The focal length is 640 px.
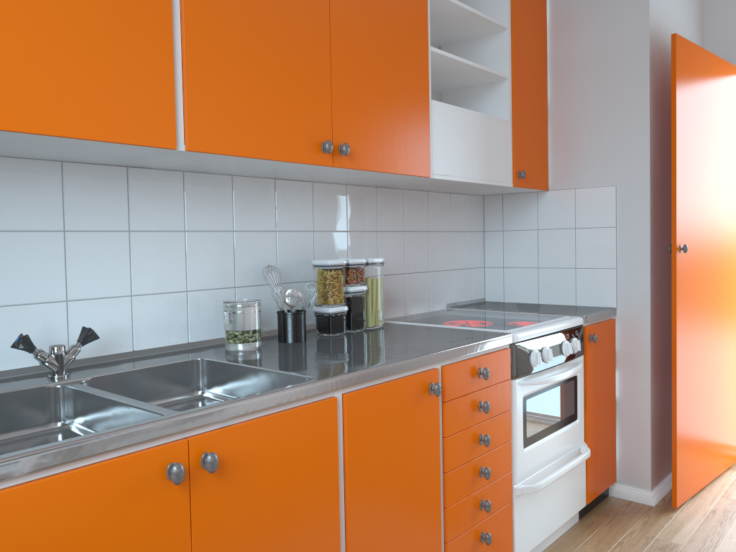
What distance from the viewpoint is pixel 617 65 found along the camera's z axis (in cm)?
283

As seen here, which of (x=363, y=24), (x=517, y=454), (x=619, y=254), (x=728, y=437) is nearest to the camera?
(x=363, y=24)

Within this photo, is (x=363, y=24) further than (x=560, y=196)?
No

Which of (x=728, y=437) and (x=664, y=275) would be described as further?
(x=728, y=437)

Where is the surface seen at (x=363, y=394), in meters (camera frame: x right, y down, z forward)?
(0.04, 0.31, 1.58)

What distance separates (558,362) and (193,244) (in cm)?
140

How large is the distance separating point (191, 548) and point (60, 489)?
31 centimetres

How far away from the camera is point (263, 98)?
5.68ft

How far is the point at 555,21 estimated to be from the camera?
3.01 meters

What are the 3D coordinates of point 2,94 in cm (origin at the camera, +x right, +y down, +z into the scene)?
(-68, -34, 124)

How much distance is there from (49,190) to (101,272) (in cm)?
26

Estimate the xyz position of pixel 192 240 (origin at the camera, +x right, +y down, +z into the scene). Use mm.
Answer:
(-488, -89, 1992)

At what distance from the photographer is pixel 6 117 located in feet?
4.09

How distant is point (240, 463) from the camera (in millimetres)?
1293

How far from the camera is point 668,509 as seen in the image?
275 cm

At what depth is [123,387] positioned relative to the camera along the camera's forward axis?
1.64 m

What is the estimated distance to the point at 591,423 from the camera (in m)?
2.68

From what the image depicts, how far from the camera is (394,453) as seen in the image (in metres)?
1.67

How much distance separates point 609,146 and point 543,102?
0.37 metres

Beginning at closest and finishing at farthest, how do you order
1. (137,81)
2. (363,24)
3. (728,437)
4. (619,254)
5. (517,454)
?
(137,81) < (363,24) < (517,454) < (619,254) < (728,437)

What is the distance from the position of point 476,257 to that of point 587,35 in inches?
45.4

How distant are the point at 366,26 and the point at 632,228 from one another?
5.07ft

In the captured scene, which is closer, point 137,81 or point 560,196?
point 137,81
